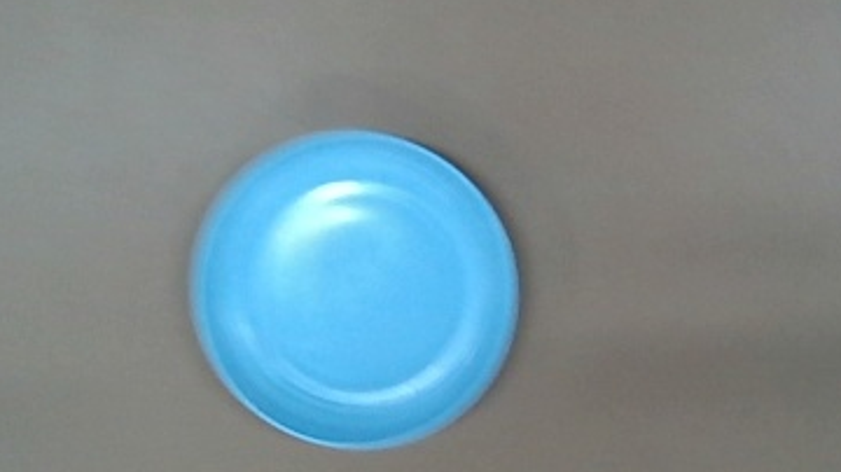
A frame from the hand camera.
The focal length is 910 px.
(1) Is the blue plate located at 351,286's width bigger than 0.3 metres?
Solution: No
